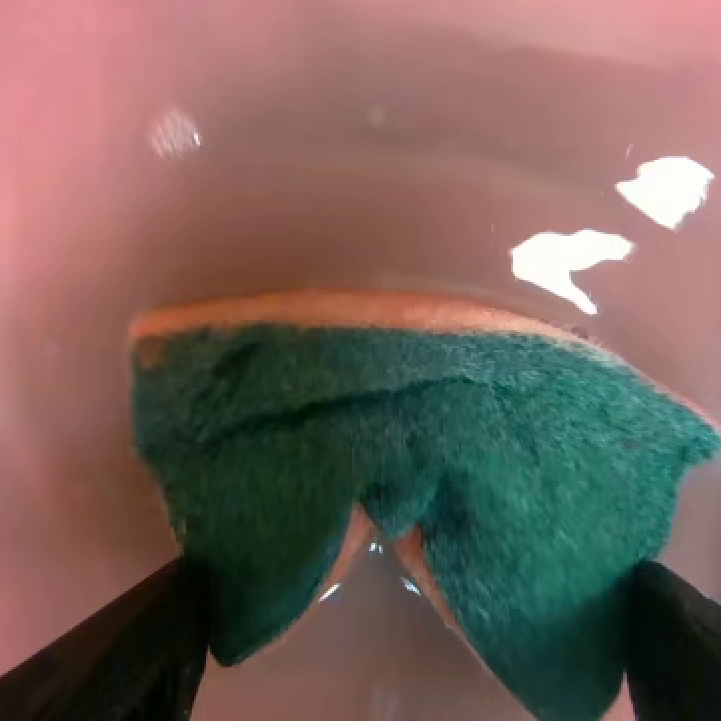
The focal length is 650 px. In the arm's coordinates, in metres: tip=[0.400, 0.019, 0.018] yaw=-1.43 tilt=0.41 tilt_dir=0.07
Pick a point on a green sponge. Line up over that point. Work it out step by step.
Green sponge: pixel (501, 441)
Spot straight below the gripper: (410, 592)
Error right in the picture ≈ 0.011 m
Error up in the picture ≈ 0.024 m
Picture right, in the arm's axes = (cos(yaw), sin(yaw)) = (cos(-1.43), sin(-1.43)) = (0.140, -0.990)
Picture up, in the arm's axes = (-sin(yaw), cos(yaw)) = (0.990, 0.140)
Move = error right · picture right + error up · picture up = 0.011 · (0.140, -0.990) + 0.024 · (0.990, 0.140) = (0.025, -0.008) m
Goal = tip + move = (0.400, 0.019) + (0.025, -0.008) = (0.425, 0.011) m
Distance to move = √(0.025² + (-0.008)²) = 0.026 m
Already lined up (within 0.02 m)? 0.026 ≥ 0.02, so no
